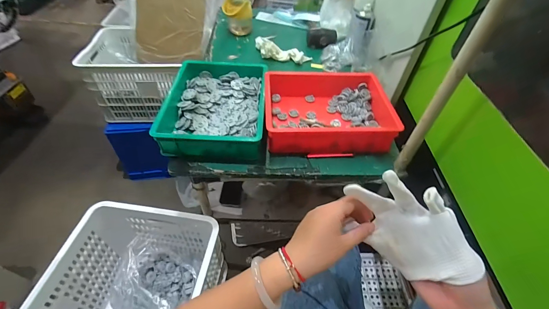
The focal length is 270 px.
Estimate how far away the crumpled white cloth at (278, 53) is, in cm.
108.7
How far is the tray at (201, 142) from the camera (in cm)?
79.4
